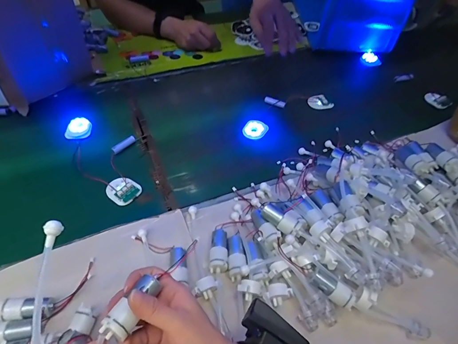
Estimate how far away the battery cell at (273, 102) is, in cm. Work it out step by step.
Endpoints: (264, 98), (285, 105)
Physical span: about 5.1 cm
Span in the image = sqrt((285 - 264)^2 + (105 - 98)^2) = 22 px
Focal length: about 310 px
Distance = focal length * physical span / span in the image = 310 * 5.1 / 22 = 71.9 cm
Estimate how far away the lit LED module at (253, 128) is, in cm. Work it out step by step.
Endpoints: (242, 129), (268, 129)
Physical span: about 5.6 cm
Span in the image = 268 - 242 = 26 px
Distance = focal length * physical span / span in the image = 310 * 5.6 / 26 = 66.8 cm
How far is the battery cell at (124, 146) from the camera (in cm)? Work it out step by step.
Endpoints: (113, 151), (135, 138)
Physical span: about 5.2 cm
Span in the image = sqrt((135 - 113)^2 + (151 - 138)^2) = 26 px
Distance = focal length * physical span / span in the image = 310 * 5.2 / 26 = 62.0 cm
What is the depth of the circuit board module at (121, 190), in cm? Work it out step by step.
Endpoints: (111, 200), (134, 181)
Physical span: about 5.2 cm
Span in the image = sqrt((134 - 111)^2 + (200 - 181)^2) = 30 px
Distance = focal length * physical span / span in the image = 310 * 5.2 / 30 = 53.7 cm
